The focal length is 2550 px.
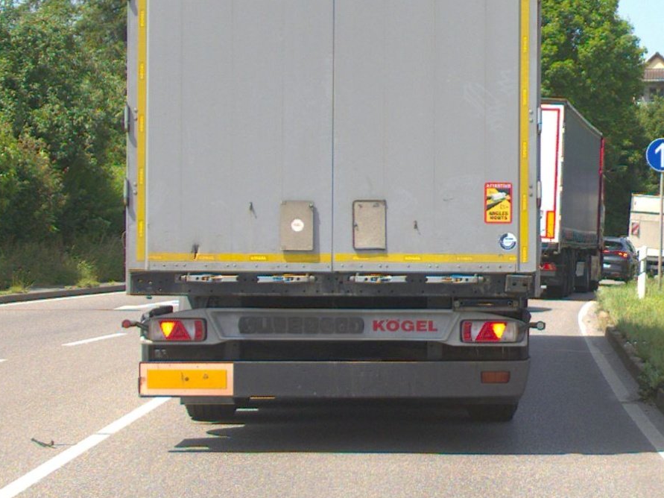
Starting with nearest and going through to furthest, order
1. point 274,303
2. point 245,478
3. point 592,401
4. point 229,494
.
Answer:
point 229,494 < point 245,478 < point 274,303 < point 592,401

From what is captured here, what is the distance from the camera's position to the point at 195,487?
13931mm

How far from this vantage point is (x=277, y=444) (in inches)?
637

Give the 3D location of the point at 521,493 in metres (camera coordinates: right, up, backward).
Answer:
(1.02, -1.31, -13.78)

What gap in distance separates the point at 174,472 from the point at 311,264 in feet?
4.97

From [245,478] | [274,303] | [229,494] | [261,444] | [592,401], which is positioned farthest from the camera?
[592,401]

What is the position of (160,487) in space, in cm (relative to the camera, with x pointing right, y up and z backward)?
(-93, -129, -1390)

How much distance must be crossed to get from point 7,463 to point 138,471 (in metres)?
0.92

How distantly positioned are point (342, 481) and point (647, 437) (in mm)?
3541

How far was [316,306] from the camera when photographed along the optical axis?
62.4ft

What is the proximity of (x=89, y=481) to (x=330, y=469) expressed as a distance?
149 cm

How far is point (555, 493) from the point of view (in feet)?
44.9

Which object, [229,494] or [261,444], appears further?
[261,444]

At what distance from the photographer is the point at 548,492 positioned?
46.1 feet

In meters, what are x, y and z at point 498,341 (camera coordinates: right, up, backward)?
(1.02, -0.56, -15.54)

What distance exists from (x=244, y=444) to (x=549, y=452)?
1.92m

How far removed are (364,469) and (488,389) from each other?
3.41 feet

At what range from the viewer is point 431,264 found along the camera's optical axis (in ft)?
50.5

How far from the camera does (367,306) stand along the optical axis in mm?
18951

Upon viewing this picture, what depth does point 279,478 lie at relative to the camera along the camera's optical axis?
14.6m

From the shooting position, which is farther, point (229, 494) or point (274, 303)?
point (274, 303)

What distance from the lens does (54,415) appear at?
18.8 meters
